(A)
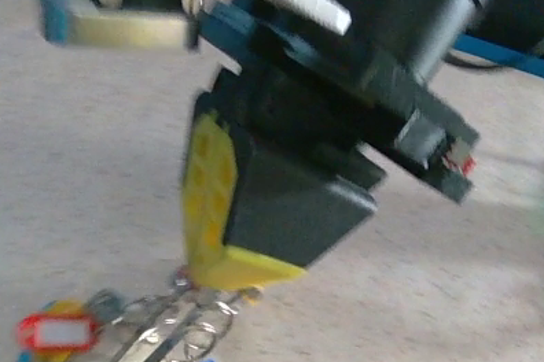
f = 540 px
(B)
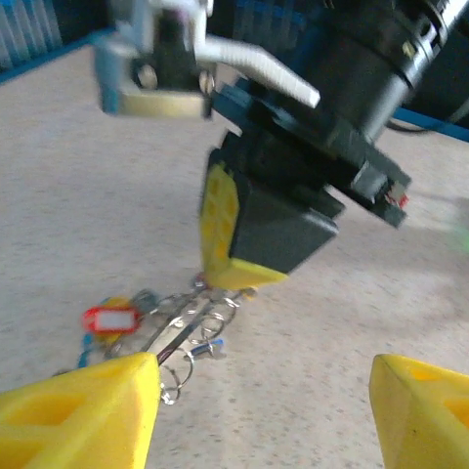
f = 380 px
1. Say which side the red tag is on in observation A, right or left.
left
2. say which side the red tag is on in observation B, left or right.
left
